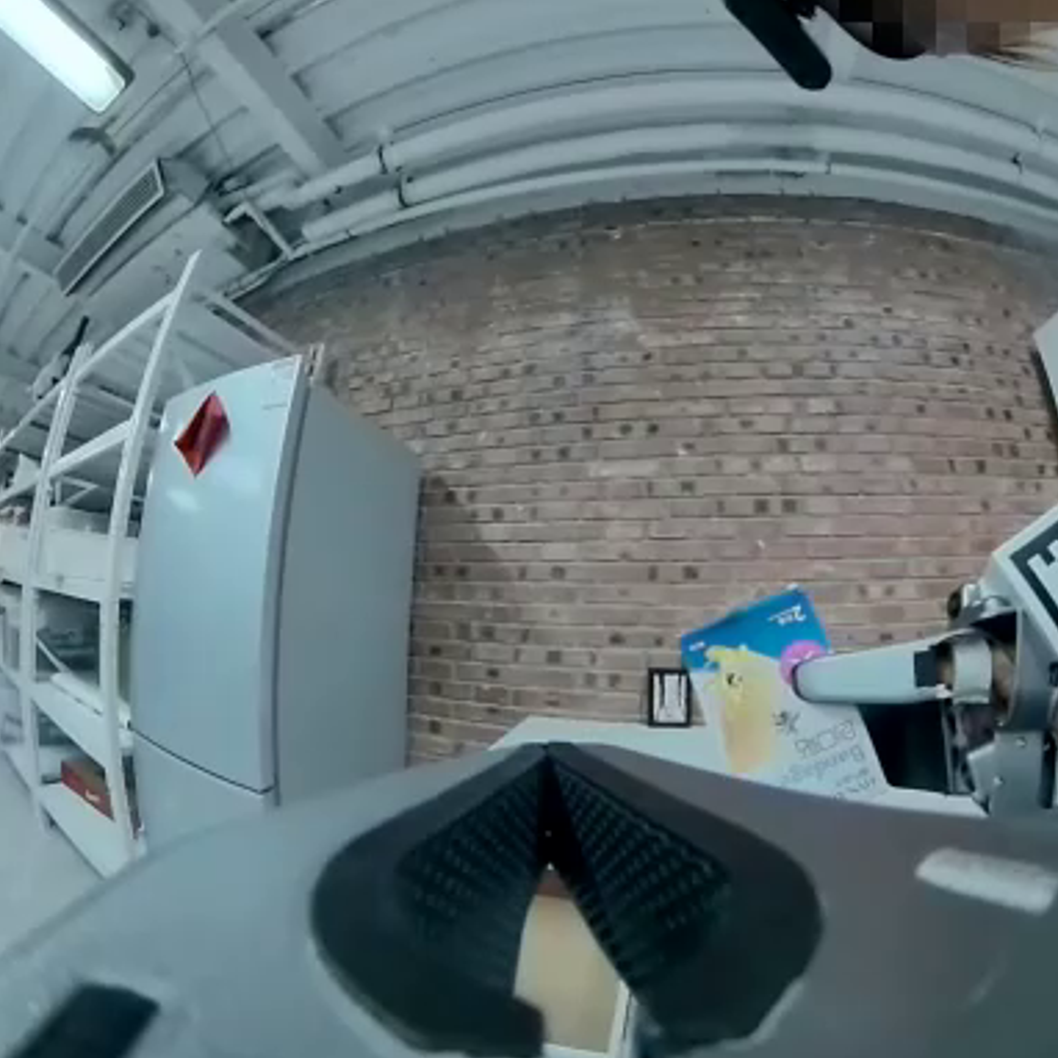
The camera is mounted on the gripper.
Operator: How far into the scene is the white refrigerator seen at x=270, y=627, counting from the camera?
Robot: Roughly 682mm
